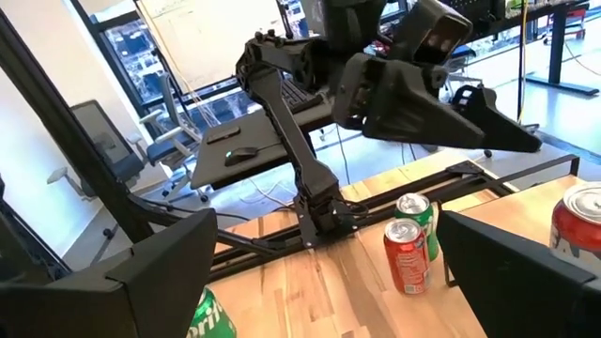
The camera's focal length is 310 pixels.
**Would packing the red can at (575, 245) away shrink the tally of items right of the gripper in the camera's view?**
yes

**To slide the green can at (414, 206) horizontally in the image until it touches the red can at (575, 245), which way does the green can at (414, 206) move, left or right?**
right

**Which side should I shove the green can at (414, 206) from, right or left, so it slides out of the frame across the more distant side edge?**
right

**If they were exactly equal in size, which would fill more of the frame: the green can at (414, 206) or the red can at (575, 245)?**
the red can

